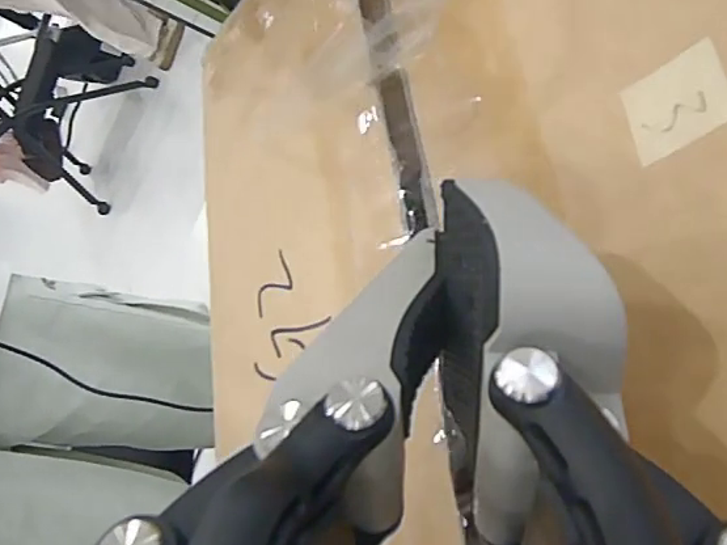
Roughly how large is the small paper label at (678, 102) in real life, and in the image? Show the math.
Physical span ≈ 2.0 cm
Opposite edges: (632, 130), (724, 75)
Apparent span = sqrt((724 - 632)^2 + (130 - 75)^2) = 107 px
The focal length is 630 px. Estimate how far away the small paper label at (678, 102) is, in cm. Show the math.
Depth = focal length * physical span / apparent span = 630 * 2.0 / 107 = 11.8 cm
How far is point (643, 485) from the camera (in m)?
0.07
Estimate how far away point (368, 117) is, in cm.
18.6
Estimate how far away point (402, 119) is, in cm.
17.4
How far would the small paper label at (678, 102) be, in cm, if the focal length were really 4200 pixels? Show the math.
Depth = focal length * physical span / apparent span = 4200 * 2.0 / 107 = 78.5 cm
